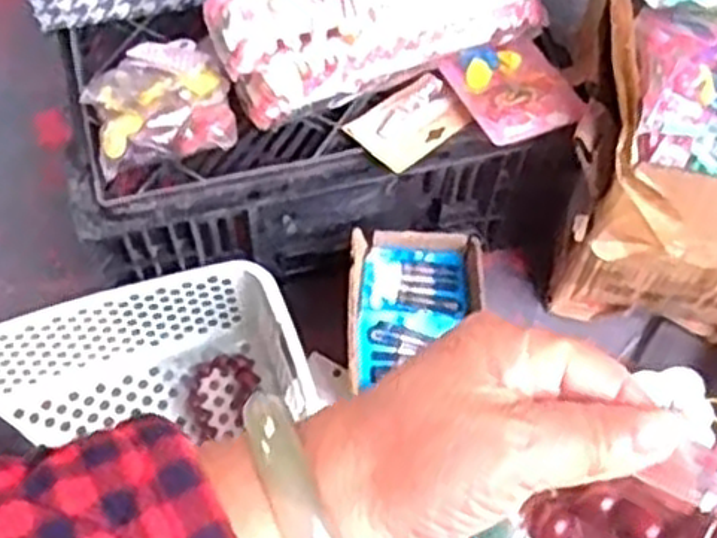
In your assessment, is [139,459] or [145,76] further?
[145,76]

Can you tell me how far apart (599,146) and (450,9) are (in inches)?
5.68

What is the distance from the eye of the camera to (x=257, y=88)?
2.287ft

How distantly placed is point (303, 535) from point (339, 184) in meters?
0.47

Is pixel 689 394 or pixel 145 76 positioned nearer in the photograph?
pixel 145 76

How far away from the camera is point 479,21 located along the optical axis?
2.292 feet

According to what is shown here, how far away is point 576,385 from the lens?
0.29 metres

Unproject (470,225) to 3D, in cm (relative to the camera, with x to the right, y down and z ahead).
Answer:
(9.7, -3.7, 84.4)

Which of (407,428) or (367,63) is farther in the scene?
(367,63)

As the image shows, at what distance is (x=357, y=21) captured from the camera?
26.72 inches

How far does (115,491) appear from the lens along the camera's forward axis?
0.27 m

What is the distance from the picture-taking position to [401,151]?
0.71 metres

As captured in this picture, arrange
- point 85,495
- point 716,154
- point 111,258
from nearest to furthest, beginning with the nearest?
point 85,495
point 716,154
point 111,258

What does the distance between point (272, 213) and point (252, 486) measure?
1.606ft

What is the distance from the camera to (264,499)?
273mm

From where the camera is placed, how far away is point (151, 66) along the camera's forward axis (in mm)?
710

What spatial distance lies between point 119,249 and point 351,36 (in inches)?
9.21

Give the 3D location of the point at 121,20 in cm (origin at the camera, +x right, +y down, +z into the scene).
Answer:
(-18.4, -19.3, 75.7)

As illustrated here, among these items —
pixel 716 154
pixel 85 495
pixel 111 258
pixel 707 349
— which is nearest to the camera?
pixel 85 495

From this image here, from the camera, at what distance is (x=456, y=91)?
72.8 cm

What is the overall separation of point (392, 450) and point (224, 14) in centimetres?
47.6

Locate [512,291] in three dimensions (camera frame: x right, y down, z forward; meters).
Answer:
(0.138, 0.020, 0.883)

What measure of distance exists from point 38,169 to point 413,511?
28.78 inches
